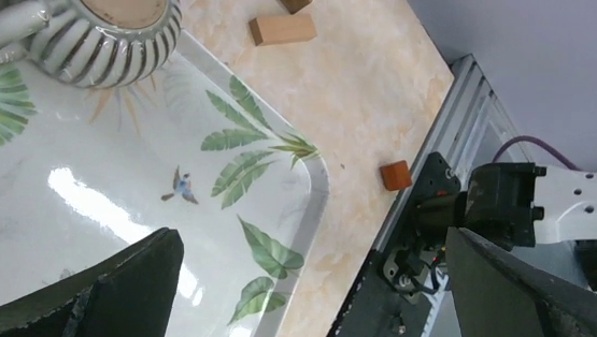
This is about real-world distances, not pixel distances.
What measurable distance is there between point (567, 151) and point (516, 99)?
0.134m

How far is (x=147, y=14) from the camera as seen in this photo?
297 millimetres

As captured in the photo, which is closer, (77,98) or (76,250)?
(76,250)

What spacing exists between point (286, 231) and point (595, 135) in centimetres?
58.5

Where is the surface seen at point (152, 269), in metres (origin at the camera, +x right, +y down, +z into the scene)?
(-0.039, 0.027, 0.124)

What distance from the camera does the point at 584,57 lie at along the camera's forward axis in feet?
2.130

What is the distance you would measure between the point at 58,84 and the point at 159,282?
25.4 centimetres

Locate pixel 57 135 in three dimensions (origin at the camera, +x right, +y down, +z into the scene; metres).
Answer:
(-0.164, -0.022, 0.320)

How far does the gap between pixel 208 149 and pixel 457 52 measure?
1.655 ft

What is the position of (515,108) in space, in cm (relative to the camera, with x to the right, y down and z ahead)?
(36.2, -9.9, 76.5)

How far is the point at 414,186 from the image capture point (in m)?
0.573

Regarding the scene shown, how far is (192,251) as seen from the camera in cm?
36.7

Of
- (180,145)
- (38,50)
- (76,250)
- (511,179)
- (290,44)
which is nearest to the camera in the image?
(38,50)

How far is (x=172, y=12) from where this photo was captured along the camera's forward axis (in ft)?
1.031

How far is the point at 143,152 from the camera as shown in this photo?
0.357 metres

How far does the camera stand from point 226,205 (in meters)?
0.394

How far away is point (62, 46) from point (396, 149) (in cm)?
39.3

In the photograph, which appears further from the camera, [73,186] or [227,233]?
[227,233]

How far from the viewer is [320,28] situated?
0.519 meters

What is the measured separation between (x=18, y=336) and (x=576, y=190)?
1.513 ft

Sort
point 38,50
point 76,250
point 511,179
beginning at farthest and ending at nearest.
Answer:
point 511,179
point 76,250
point 38,50

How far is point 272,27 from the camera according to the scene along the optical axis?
0.456 m
